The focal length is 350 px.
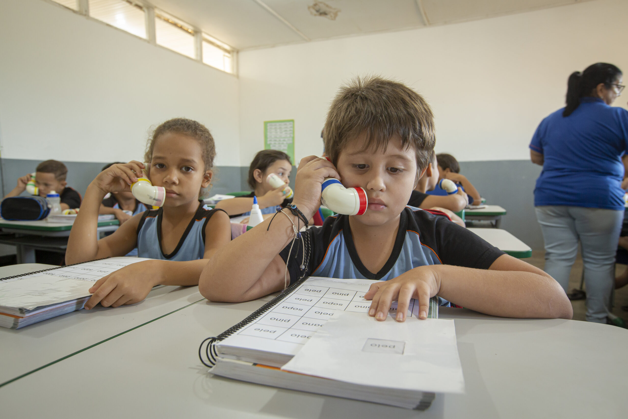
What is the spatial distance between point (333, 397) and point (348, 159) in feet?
1.84

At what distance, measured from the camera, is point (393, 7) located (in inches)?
170

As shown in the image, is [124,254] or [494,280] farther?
[124,254]

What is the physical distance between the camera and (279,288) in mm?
848

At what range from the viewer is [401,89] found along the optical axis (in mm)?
922

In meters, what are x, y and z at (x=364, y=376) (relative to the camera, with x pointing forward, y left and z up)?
(0.38, -0.06, -0.18)

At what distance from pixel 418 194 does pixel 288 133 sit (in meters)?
3.99

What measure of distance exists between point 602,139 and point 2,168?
4442 millimetres

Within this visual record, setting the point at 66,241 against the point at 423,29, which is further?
the point at 423,29

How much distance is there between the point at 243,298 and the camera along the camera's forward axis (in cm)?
76

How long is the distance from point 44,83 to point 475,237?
13.0 ft

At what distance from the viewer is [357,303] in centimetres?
62

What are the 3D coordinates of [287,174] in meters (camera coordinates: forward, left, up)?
(2.74, 0.21, 0.27)

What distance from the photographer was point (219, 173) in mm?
5516

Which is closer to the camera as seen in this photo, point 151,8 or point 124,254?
point 124,254

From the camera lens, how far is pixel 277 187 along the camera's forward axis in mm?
2422

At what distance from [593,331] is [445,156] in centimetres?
319

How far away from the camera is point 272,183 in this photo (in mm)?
2434

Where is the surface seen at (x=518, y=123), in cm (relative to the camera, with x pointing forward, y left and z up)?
(445, -258, 109)

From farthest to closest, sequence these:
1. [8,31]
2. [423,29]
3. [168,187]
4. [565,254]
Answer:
1. [423,29]
2. [8,31]
3. [565,254]
4. [168,187]

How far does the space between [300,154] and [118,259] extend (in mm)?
4671

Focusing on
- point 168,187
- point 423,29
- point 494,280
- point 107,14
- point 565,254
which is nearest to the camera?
point 494,280

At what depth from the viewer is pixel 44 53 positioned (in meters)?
3.23
